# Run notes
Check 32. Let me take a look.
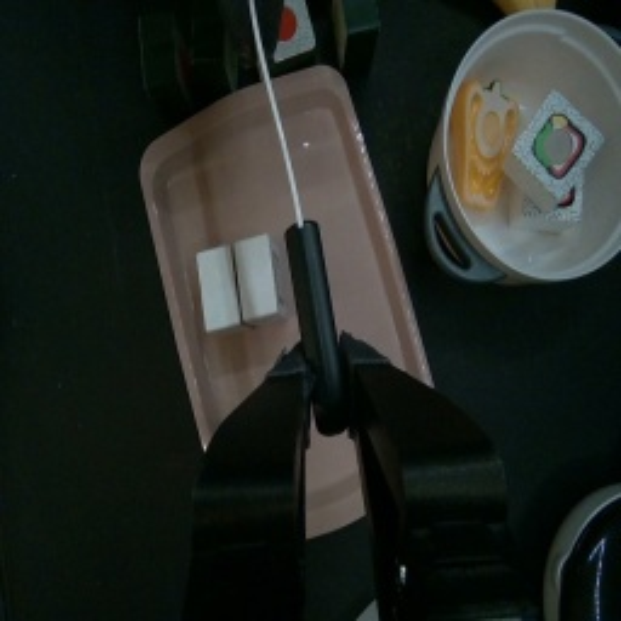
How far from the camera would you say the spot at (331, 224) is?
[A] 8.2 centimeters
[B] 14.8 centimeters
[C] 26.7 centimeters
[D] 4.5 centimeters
C
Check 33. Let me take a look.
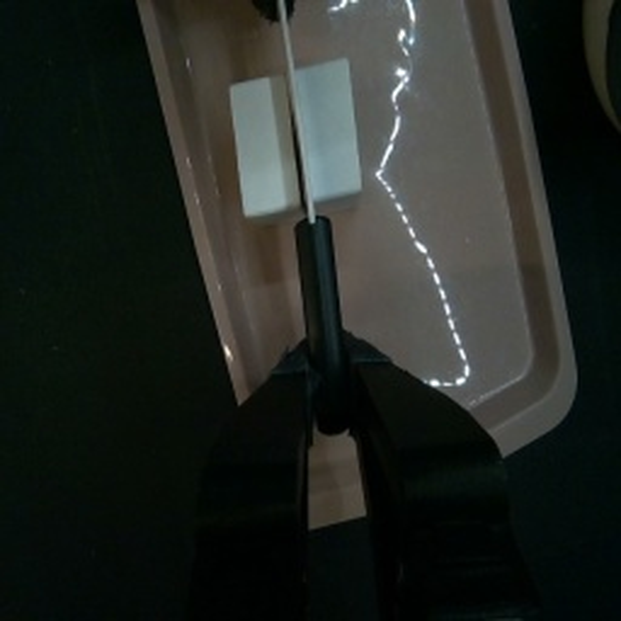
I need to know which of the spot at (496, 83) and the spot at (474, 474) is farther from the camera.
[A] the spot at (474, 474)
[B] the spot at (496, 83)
B
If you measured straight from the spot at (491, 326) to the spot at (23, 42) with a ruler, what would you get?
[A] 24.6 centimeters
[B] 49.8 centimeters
A
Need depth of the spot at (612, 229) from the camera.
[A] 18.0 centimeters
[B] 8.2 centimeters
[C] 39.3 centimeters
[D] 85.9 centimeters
A
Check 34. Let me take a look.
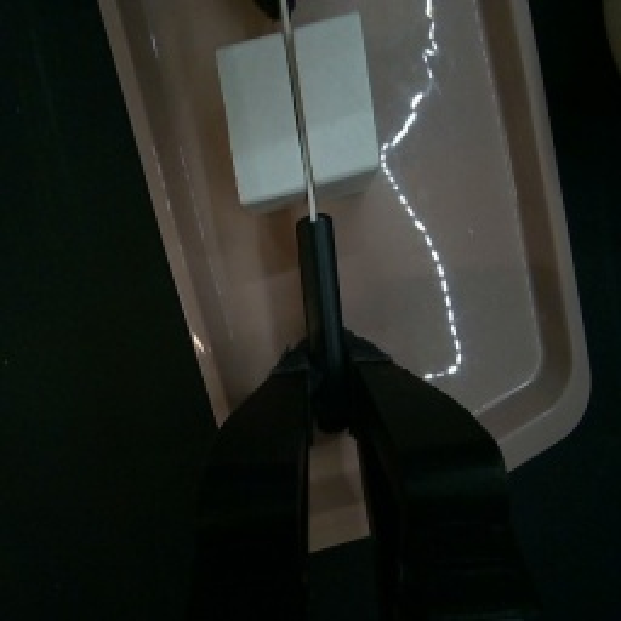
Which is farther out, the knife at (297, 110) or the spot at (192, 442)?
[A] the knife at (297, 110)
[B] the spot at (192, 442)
B
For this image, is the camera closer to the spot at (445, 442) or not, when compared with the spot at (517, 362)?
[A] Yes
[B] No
A
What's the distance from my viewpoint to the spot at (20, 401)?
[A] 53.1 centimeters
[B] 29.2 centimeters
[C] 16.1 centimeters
C
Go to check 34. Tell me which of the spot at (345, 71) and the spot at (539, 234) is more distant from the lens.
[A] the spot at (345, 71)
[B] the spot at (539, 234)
B
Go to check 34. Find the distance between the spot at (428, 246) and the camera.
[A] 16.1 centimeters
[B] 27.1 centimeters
A
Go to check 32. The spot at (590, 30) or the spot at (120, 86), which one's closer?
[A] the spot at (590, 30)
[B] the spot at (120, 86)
A
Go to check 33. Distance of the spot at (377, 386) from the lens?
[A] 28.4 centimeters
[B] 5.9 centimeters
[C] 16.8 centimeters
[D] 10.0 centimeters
D
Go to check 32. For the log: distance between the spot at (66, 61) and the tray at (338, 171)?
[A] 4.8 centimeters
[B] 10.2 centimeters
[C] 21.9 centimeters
C
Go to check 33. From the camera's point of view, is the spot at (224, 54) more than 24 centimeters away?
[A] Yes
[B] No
B
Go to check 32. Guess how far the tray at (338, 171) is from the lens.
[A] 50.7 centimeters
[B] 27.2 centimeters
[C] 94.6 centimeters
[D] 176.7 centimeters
B
